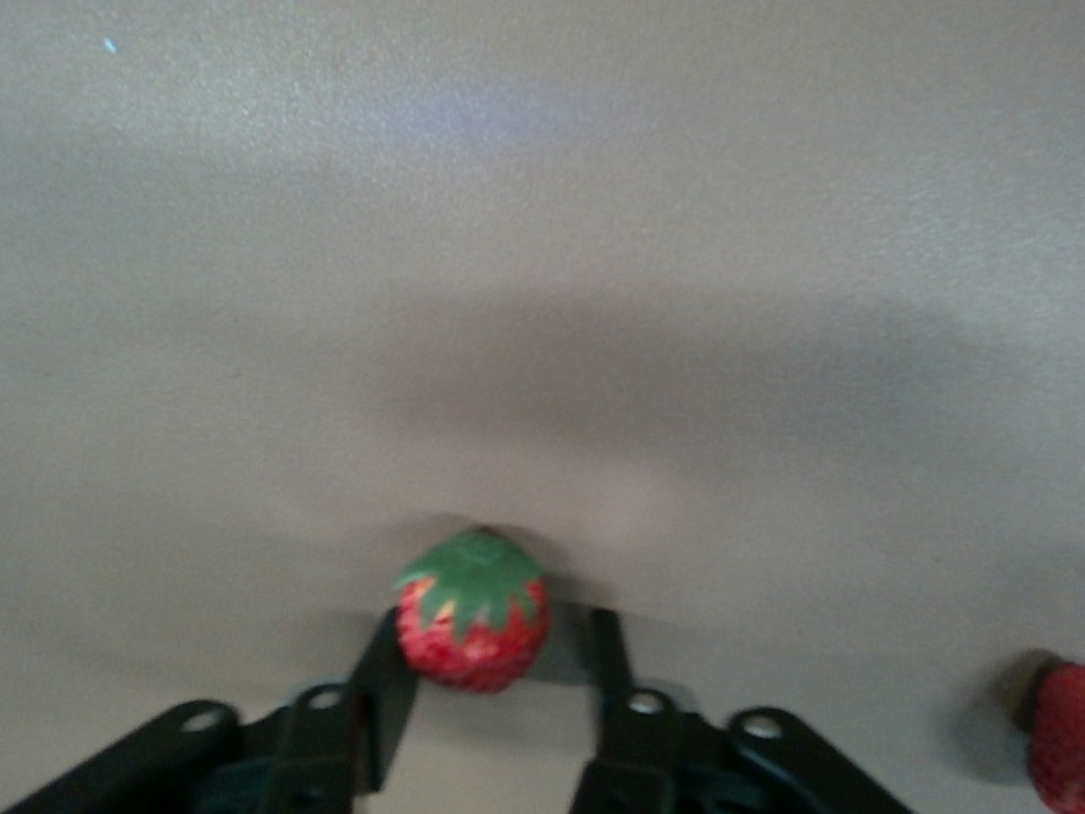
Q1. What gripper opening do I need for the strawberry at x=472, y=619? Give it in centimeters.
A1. roughly 3.0 centimeters

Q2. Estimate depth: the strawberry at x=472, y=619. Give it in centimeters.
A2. roughly 12.8 centimeters

